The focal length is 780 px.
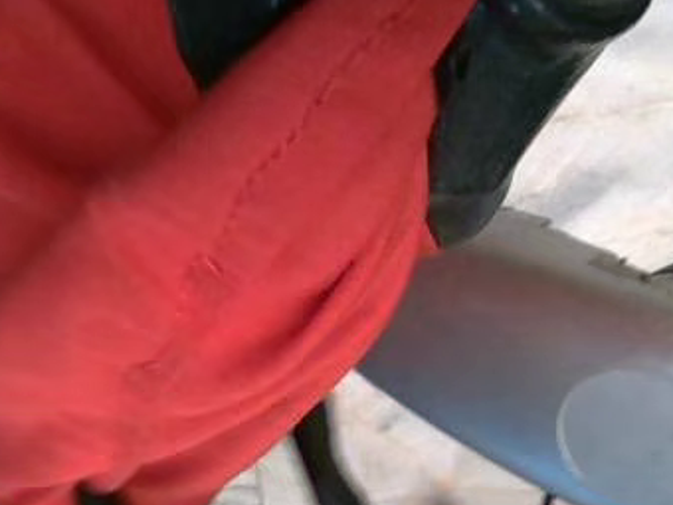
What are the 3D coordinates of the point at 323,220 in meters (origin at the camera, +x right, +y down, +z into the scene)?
(-0.001, -0.002, 0.064)

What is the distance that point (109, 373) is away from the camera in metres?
0.085

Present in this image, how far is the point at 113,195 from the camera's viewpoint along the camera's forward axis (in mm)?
68

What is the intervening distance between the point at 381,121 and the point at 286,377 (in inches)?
1.34

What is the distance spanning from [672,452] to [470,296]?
9.0 cm

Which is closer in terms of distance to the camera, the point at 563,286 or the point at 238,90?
the point at 238,90

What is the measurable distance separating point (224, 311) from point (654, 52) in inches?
37.80

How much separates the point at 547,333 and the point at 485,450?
2.21 inches

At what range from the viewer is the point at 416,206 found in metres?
0.068

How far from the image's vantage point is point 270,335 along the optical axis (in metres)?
0.074

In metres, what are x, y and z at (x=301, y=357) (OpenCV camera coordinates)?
(-0.004, 0.011, 0.080)

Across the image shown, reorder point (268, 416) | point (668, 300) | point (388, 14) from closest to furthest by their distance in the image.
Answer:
1. point (388, 14)
2. point (268, 416)
3. point (668, 300)

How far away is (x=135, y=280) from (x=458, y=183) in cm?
3.2

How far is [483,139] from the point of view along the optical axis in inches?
2.84

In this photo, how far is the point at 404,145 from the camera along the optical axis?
2.45 inches

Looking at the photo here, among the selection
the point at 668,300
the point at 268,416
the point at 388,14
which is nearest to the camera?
the point at 388,14

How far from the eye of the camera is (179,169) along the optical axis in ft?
0.205

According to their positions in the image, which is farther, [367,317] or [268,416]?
[268,416]

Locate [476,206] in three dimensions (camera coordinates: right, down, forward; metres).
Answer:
(0.014, -0.005, 0.082)

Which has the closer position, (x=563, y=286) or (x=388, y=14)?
(x=388, y=14)

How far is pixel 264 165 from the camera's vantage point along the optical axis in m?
0.061

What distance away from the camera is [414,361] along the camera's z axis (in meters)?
0.321

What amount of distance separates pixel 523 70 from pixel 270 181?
0.023m
